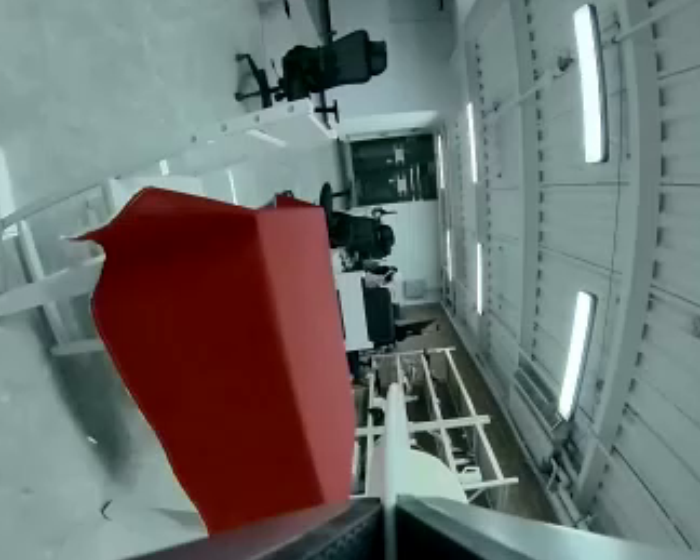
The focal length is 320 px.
Relative to the camera, is the spot at <180, 264> farther off than the spot at <407, 292>? Yes or no?
Answer:
no
What depth would a depth sensor at the camera report for the spot at <156, 174>? Give it in inches. Round it.
Answer:
27 in
Of the spot at <264, 398> and the spot at <618, 130>, which sits deeper in the scene?
Answer:
the spot at <618, 130>
